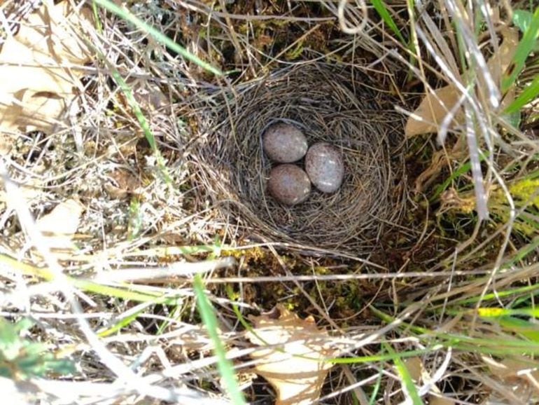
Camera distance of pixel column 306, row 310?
Close to 14.0 inches.
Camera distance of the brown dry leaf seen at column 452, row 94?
Close to 13.0 inches.
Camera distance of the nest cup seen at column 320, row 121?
Close to 15.6 inches.
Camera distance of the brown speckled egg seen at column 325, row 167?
Close to 15.2 inches.
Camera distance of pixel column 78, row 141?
Close to 13.7 inches.
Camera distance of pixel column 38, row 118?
Close to 13.5 inches.
